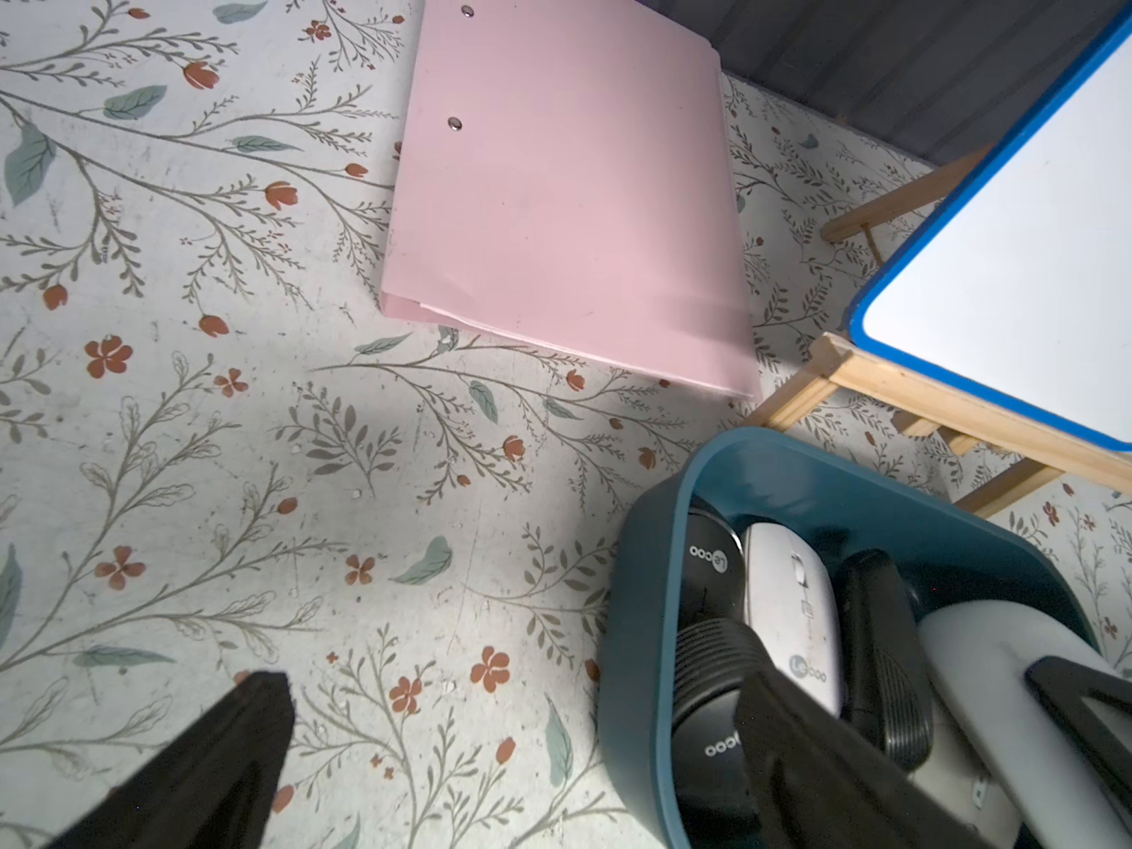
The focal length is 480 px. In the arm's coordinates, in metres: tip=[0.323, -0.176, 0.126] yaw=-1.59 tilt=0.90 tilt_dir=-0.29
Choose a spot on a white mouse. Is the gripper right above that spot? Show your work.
White mouse: pixel (789, 593)
Going straight down, the gripper lands at: (418, 659)
Offset right in the image ≈ 0.169 m
Offset up in the image ≈ 0.025 m
Image right, in the arm's axes = (cos(yaw), sin(yaw)) = (cos(-1.59), sin(-1.59)) = (-0.019, -1.000)
Image up, in the arm's axes = (-sin(yaw), cos(yaw)) = (1.000, -0.019)
Move = offset right × image right + offset up × image up = 0.169 × (-0.019, -1.000) + 0.025 × (1.000, -0.019) = (0.022, -0.169) m
New position = tip + move = (0.323, -0.176) + (0.022, -0.169) = (0.345, -0.345) m
Distance to move = √(0.022² + (-0.169)²) = 0.170 m
Lined up (within 0.02 m)? 0.170 ≥ 0.02, so no
